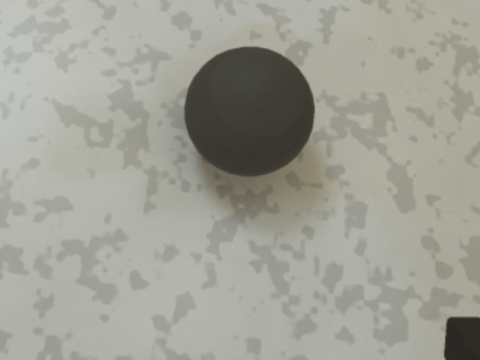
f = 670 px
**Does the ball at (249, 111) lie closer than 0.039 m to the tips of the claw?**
No

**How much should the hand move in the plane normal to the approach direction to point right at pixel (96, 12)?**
Left by 0.033 m, then up by 0.053 m

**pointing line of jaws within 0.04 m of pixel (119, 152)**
Yes

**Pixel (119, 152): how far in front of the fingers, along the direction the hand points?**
0.094 m

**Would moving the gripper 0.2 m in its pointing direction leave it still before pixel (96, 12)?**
No

